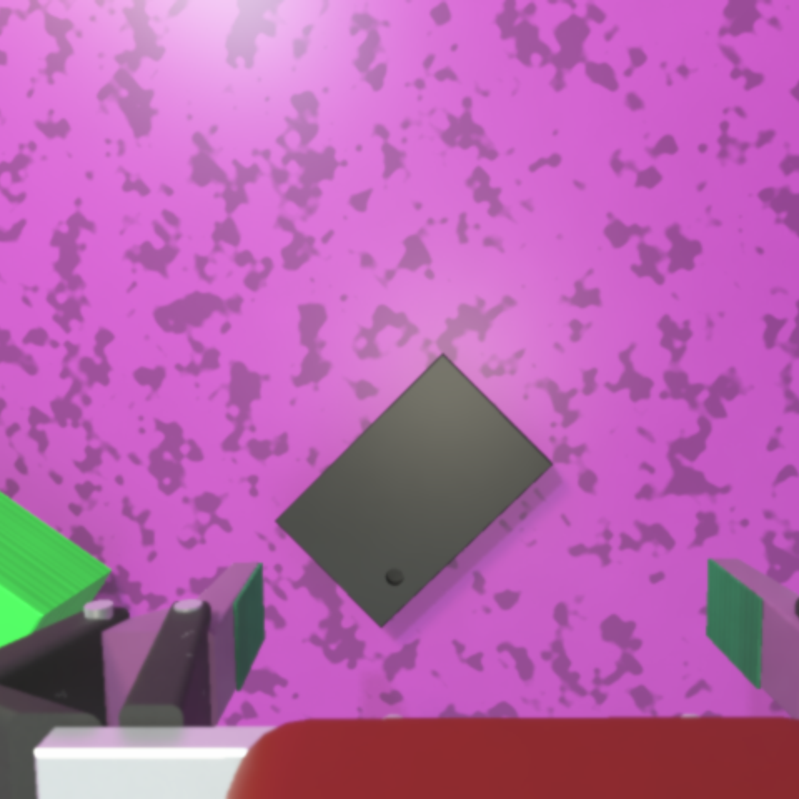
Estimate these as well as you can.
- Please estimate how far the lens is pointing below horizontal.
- around 84 degrees
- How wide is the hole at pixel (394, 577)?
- around 0.5 cm
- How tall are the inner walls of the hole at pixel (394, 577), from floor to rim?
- around 0.3 cm
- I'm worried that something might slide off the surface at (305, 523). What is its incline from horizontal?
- around 0 degrees
